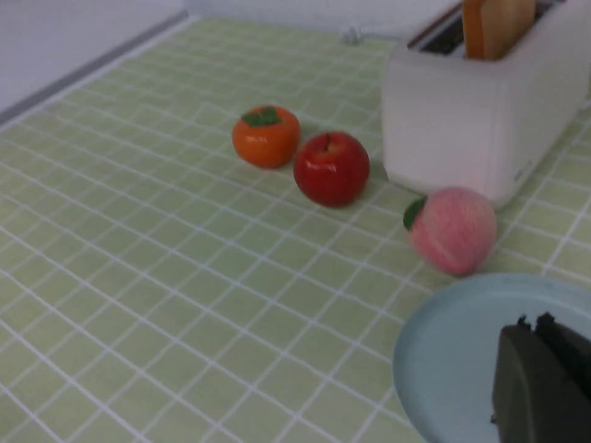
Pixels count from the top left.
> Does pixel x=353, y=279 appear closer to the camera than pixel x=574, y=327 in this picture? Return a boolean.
false
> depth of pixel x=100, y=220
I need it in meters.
0.672 meters from the camera.
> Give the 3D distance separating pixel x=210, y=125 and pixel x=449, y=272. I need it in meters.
The distance is about 0.442 meters.
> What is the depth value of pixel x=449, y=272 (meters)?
Maybe 0.481 meters.
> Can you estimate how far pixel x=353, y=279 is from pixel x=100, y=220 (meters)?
Somewhere around 0.327 meters.
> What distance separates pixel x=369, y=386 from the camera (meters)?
Roughly 0.432 meters from the viewpoint.
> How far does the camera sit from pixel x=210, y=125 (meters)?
I'd say 0.796 meters.
